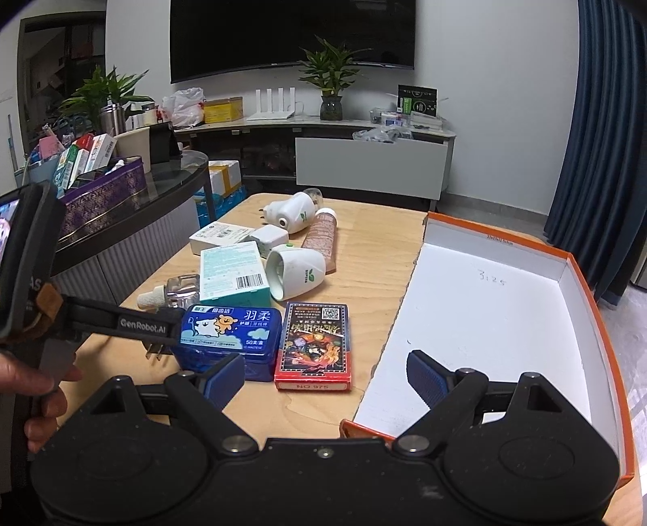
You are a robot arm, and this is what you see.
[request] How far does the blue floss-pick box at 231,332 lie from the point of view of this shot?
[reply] 23.3 cm.
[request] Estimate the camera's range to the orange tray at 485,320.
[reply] 28.7 cm.
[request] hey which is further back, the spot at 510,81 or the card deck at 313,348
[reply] The spot at 510,81.
